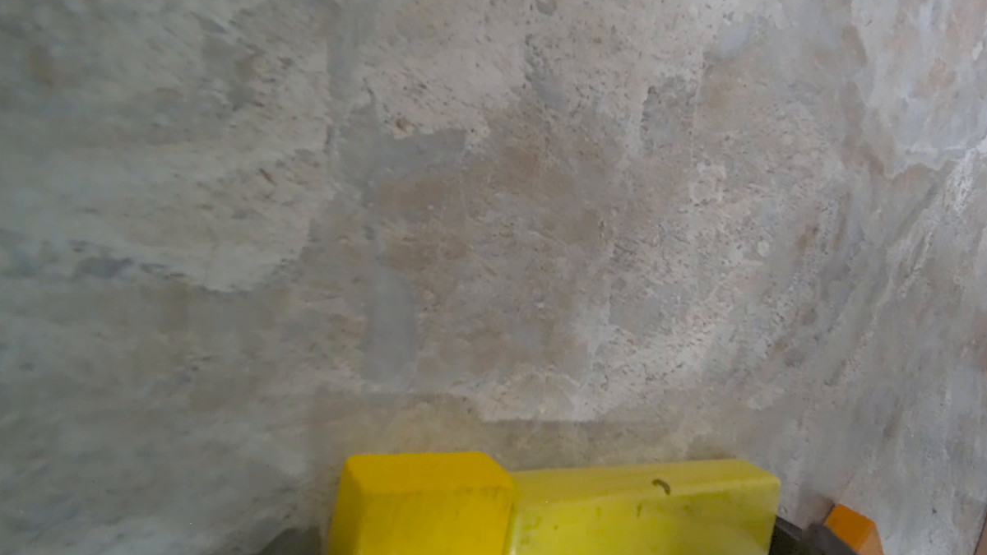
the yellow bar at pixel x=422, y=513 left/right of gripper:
left
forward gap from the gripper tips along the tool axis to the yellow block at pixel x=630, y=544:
0.6 inches
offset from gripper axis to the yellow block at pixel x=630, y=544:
0.6 inches to the right / 0.9 inches down
